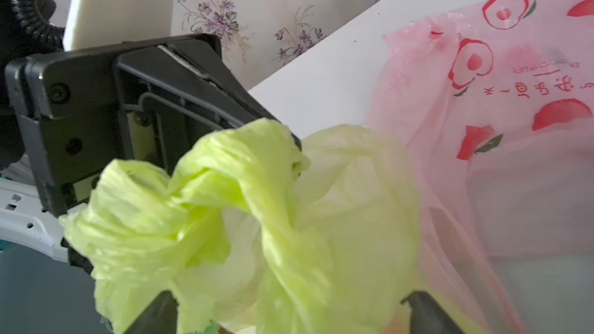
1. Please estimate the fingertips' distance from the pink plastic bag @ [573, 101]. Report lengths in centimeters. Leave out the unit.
41.1
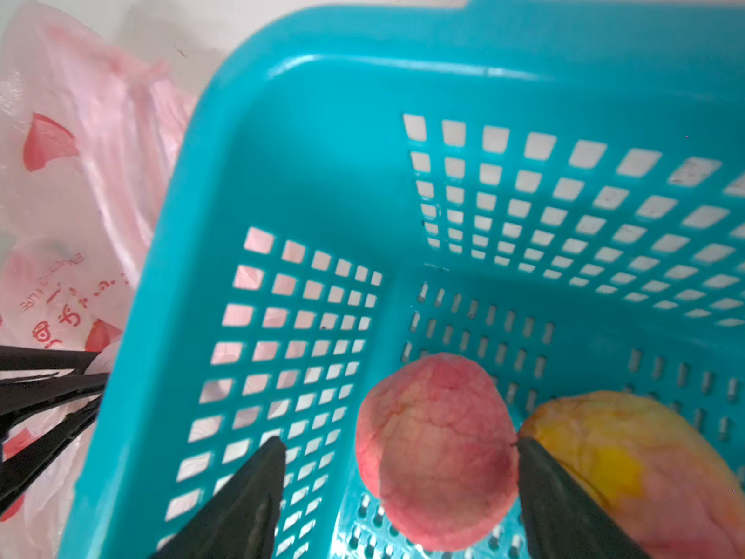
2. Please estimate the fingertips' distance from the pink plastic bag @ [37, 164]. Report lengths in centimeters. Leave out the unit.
35.5
